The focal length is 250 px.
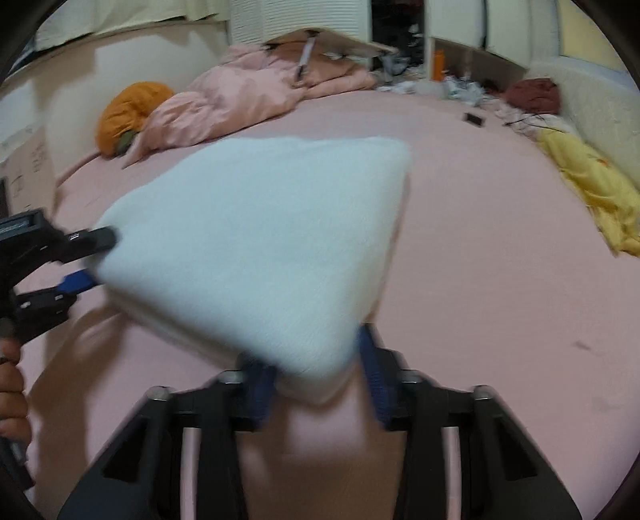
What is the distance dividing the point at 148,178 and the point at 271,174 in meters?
0.364

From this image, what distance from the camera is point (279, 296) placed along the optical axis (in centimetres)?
9.5

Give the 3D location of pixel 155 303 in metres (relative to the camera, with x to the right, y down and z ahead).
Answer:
(-0.086, 0.018, 0.109)

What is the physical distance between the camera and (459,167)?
1.061ft

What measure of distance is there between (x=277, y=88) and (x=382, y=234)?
2.060 ft

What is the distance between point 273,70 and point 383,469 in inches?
34.47

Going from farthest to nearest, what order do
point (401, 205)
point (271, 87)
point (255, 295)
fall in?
1. point (271, 87)
2. point (401, 205)
3. point (255, 295)

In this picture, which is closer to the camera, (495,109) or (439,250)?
(439,250)

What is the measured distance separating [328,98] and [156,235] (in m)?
0.906

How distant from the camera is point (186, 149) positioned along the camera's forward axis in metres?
0.452

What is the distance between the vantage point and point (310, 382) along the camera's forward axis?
0.291 ft

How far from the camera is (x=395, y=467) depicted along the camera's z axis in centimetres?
9.4

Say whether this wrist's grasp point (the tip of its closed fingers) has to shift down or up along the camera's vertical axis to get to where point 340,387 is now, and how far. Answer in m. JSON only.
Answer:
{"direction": "down", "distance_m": 0.029}

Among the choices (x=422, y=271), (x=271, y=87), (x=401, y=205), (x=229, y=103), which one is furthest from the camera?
(x=271, y=87)

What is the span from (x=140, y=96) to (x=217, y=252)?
2.683ft

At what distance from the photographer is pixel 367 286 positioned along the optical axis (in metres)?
0.115

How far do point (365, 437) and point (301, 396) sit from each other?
4.2cm

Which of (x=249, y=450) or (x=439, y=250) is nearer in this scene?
(x=249, y=450)

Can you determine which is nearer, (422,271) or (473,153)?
(422,271)

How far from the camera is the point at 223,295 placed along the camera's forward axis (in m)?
0.096

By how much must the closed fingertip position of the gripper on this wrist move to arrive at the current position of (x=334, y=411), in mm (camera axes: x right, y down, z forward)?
(8, 42, -9)

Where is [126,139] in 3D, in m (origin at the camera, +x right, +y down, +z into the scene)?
(-0.585, -0.395, 0.499)

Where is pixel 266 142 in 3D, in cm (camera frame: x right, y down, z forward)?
(-5.6, -13.7, 23.8)

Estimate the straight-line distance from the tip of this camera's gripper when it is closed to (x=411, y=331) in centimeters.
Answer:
6.5

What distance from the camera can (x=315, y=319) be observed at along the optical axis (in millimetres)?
91

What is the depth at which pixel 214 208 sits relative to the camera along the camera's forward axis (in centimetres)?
13.9

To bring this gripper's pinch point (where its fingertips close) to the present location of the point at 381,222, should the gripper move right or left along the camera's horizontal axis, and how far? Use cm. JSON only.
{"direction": "right", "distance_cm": 3.6}
